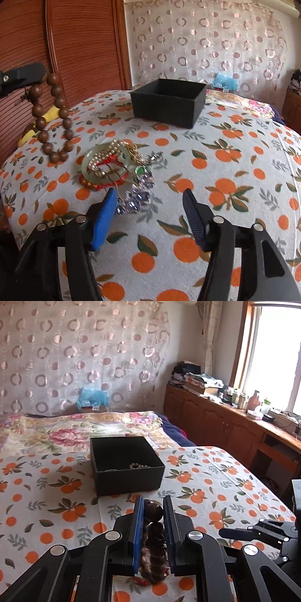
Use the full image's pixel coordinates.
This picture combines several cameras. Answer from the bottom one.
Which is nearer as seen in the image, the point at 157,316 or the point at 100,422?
the point at 100,422

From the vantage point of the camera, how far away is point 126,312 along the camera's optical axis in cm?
163.2

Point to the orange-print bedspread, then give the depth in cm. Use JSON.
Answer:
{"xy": [43, 506], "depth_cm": 26.1}

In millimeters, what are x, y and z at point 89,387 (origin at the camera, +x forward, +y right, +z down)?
(1973, -726, -773)

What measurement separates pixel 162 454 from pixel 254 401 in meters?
1.447

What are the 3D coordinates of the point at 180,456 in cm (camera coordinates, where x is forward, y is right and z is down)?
(48.9, 8.2, 1.4)

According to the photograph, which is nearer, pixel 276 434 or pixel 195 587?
pixel 195 587

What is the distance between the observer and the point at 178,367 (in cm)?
218.9

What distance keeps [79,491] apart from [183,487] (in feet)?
0.698

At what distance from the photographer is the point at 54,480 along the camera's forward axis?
12.64 inches

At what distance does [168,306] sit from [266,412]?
5.787 feet

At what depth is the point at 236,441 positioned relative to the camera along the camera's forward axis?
1.458 m

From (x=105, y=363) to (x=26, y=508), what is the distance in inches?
80.04

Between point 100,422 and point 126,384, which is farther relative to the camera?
point 126,384

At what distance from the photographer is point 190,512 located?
1.022 ft

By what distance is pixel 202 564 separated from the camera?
0.059m

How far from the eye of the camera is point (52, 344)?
1.502 m

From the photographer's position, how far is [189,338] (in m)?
2.093

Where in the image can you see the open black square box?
(126,465)
